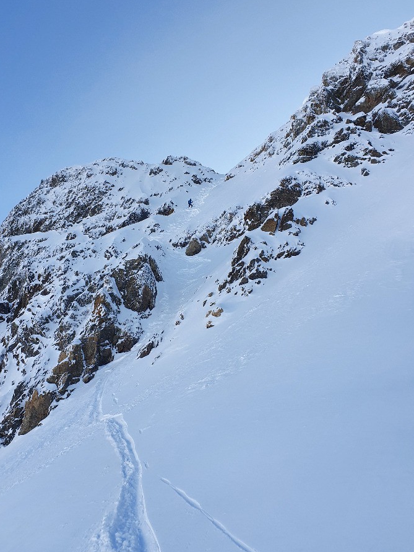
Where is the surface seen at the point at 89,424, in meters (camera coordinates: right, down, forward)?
(-6.50, 8.15, 16.69)

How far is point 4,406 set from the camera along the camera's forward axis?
93.8 ft

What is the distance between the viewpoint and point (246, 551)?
483 cm

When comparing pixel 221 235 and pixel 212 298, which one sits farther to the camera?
pixel 221 235

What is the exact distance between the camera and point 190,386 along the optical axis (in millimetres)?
14030

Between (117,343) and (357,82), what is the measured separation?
51.8 meters

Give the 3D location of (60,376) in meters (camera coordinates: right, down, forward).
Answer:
(-13.42, 9.23, 27.48)

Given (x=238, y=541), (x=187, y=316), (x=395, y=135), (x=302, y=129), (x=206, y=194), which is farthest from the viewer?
(x=206, y=194)

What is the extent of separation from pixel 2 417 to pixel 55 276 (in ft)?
50.7

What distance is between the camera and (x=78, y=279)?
34.1 metres

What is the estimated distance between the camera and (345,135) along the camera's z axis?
39336 mm

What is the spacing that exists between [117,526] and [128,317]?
2532 centimetres

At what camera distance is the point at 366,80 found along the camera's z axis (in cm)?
4490

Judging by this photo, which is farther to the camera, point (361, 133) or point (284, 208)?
point (361, 133)

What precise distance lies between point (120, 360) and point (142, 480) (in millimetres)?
20620

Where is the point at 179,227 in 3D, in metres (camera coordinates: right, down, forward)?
(-4.49, -7.93, 47.19)

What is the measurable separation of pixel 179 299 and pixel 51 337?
13.8 metres

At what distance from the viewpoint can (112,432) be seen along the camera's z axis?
43.6 ft

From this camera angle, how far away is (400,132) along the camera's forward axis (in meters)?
38.0

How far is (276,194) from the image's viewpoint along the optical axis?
1260 inches

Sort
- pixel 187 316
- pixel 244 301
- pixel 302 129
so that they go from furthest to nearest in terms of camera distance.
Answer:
1. pixel 302 129
2. pixel 187 316
3. pixel 244 301

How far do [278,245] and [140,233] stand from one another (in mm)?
26709

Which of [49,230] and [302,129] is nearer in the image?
[302,129]
